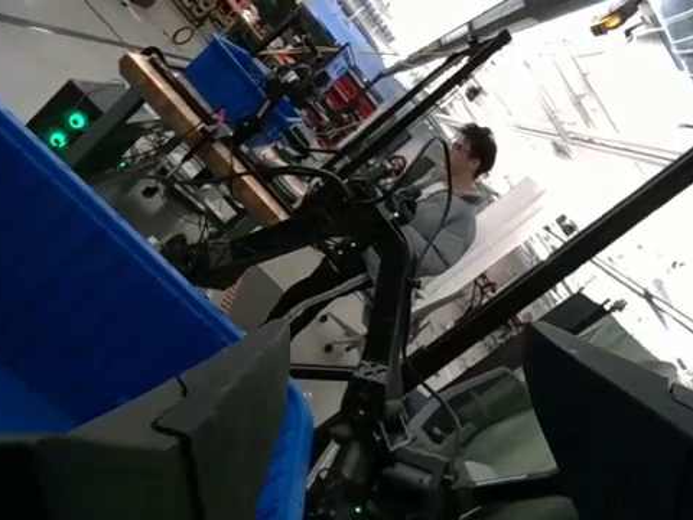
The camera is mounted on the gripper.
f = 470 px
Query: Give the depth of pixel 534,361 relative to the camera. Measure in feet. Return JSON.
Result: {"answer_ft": 0.3}
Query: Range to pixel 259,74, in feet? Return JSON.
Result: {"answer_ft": 6.8}
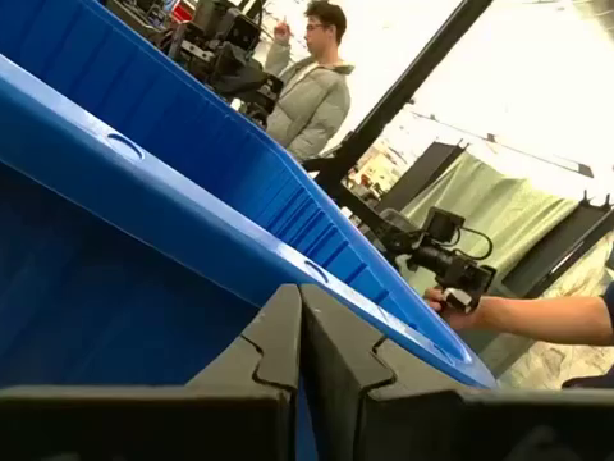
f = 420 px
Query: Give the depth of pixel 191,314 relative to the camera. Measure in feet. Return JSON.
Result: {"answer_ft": 0.4}
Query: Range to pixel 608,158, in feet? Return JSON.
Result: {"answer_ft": 12.6}
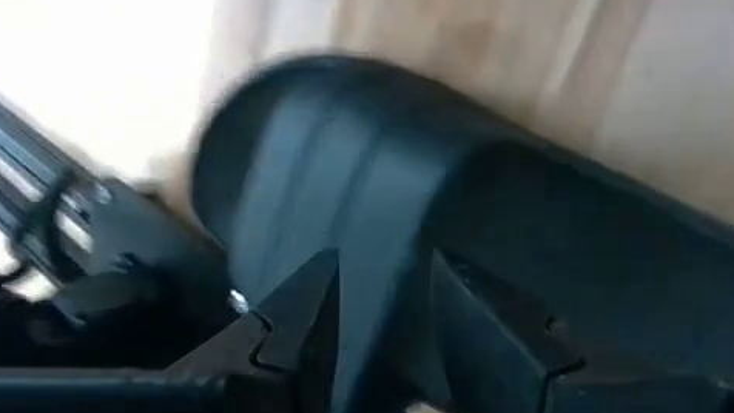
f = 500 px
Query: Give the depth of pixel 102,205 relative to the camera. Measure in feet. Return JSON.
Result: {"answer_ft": 0.9}
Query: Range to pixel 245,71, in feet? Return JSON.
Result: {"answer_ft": 0.7}
